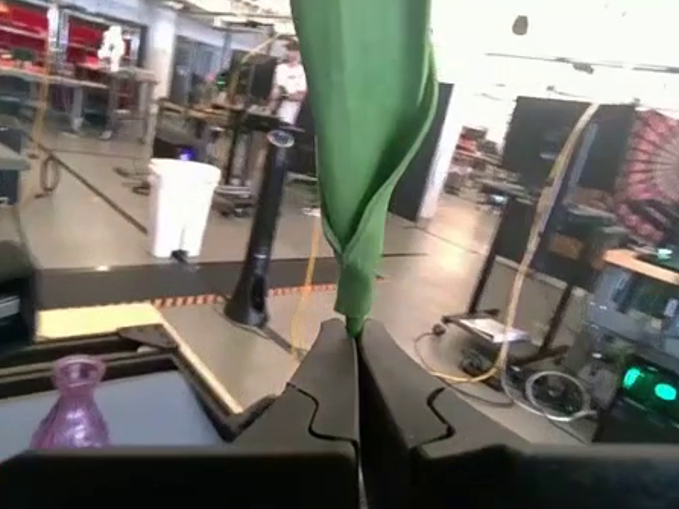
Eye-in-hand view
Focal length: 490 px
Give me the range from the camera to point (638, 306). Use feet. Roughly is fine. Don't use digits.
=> nine feet
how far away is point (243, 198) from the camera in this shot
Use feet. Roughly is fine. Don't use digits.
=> fifteen feet
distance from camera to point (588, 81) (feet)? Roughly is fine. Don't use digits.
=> fourteen feet
